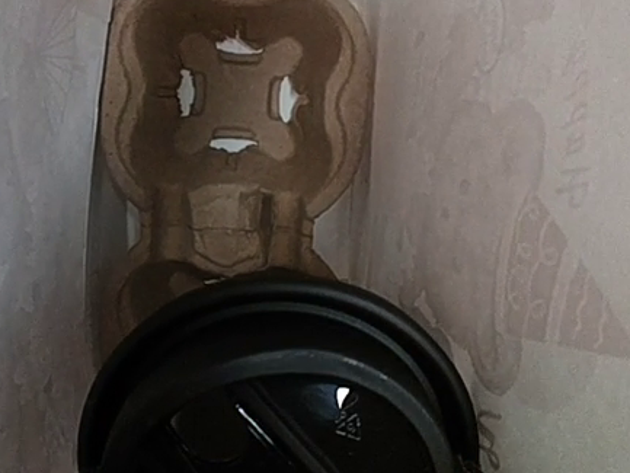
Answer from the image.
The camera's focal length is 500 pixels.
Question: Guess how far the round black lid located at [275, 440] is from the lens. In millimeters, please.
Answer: Roughly 81 mm.

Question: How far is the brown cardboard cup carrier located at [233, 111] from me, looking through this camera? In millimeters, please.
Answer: Roughly 167 mm.

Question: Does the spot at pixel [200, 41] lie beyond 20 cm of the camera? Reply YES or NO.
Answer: NO.

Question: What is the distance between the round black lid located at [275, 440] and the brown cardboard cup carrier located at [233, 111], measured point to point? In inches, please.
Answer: Roughly 5 in.

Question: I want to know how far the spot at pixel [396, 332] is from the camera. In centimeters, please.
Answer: Roughly 9 cm.

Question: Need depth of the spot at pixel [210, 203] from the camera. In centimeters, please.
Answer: Roughly 17 cm.

